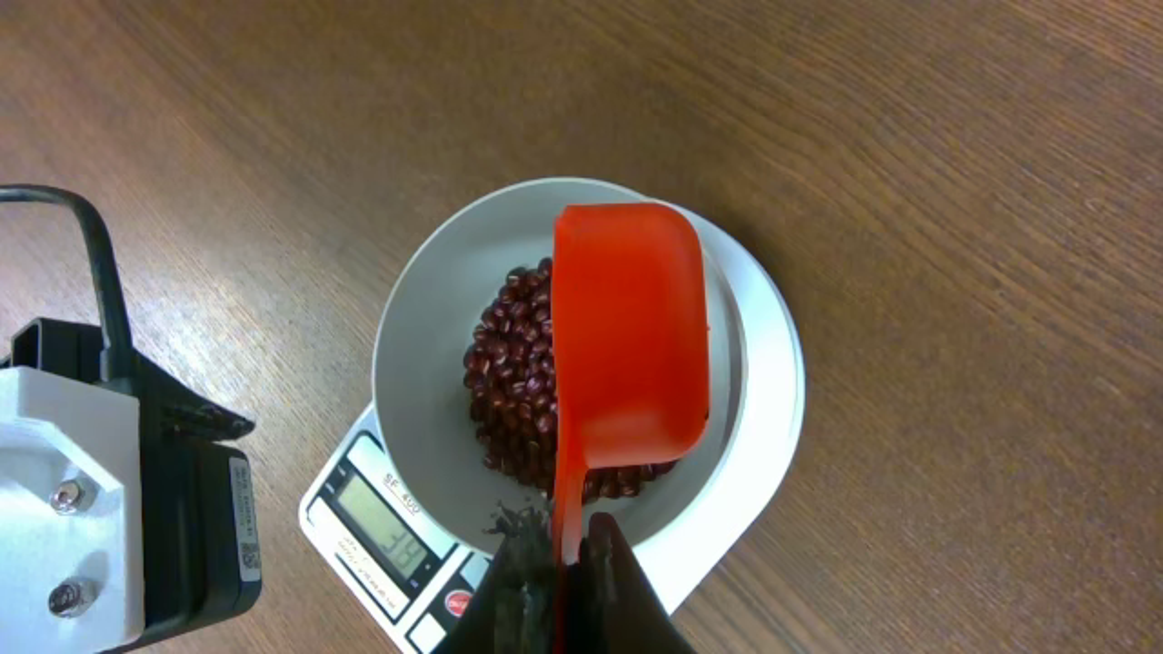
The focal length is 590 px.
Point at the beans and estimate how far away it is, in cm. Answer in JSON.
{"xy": [513, 371], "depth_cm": 22.5}
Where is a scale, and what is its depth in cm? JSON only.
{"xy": [773, 389], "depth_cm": 20.7}
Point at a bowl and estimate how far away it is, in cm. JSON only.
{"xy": [427, 317], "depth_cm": 21.2}
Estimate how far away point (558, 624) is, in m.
0.062
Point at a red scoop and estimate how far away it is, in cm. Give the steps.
Location: (627, 327)
Edges: (557, 388), (710, 387)
Span in the image = √((710 - 557)² + (388 - 387)²) = 153 px
True span ≈ 2.6 cm
Distance from the camera = focal length × true span / span in the image = 590 × 2.6 / 153 = 10.0 cm
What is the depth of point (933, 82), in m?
0.245
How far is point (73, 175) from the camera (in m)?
0.374
